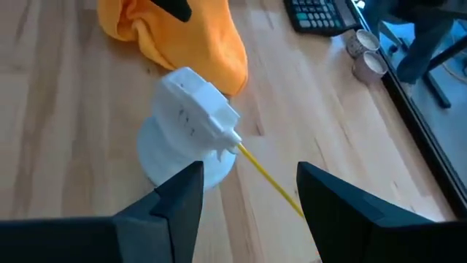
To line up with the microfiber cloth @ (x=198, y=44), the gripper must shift left.
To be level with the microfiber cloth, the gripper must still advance 254 mm.
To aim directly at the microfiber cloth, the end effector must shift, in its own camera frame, up.
